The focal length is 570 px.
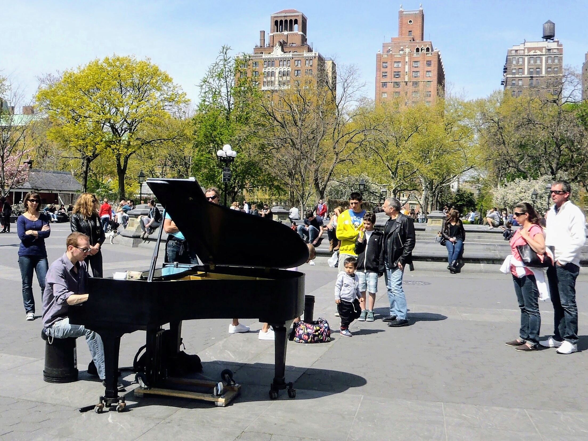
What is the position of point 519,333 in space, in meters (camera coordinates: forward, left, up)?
(7.72, -3.07, -1.53)

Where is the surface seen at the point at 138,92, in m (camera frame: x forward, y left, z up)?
(47.06, 12.87, 10.64)

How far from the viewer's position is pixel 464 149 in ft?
187

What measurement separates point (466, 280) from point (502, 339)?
21.5 ft

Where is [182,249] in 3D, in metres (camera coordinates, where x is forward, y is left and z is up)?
(8.15, 1.60, -0.41)

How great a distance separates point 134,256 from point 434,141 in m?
42.4

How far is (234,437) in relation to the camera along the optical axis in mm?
4406

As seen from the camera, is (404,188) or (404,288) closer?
(404,288)

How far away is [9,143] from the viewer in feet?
134

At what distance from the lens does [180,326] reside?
5973 mm

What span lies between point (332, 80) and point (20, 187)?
30738 mm

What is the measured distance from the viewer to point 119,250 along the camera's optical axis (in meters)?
19.6

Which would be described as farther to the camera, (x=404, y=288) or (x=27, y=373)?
(x=404, y=288)

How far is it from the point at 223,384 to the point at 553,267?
14.9 ft

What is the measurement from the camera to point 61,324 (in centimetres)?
550

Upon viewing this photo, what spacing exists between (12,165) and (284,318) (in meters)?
53.7

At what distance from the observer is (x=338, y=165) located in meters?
51.2

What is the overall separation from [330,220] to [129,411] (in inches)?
633

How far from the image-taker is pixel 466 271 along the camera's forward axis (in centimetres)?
1593

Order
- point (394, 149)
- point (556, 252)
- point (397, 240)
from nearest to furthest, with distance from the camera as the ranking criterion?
1. point (556, 252)
2. point (397, 240)
3. point (394, 149)

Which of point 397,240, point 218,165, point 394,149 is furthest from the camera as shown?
point 394,149

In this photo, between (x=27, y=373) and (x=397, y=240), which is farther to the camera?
(x=397, y=240)

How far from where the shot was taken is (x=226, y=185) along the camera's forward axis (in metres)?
25.3
